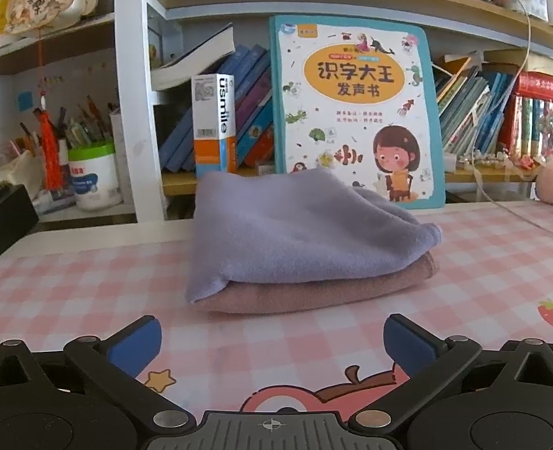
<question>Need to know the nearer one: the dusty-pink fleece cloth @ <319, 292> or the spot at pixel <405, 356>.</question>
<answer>The spot at pixel <405, 356> is nearer the lens.</answer>
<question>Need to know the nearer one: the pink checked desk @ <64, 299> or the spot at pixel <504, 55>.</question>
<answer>The pink checked desk @ <64, 299> is nearer the lens.</answer>
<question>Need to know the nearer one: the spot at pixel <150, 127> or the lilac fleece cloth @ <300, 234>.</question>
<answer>The lilac fleece cloth @ <300, 234> is nearer the lens.</answer>
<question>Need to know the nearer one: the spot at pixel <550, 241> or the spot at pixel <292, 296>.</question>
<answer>The spot at pixel <292, 296> is nearer the lens.</answer>
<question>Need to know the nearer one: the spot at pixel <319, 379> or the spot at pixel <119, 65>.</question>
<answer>The spot at pixel <319, 379> is nearer the lens.</answer>
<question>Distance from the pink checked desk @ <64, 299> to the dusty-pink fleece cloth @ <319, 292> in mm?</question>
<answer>The distance is about 223mm.</answer>
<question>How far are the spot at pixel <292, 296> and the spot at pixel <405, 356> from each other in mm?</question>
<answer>Roughly 131mm.</answer>
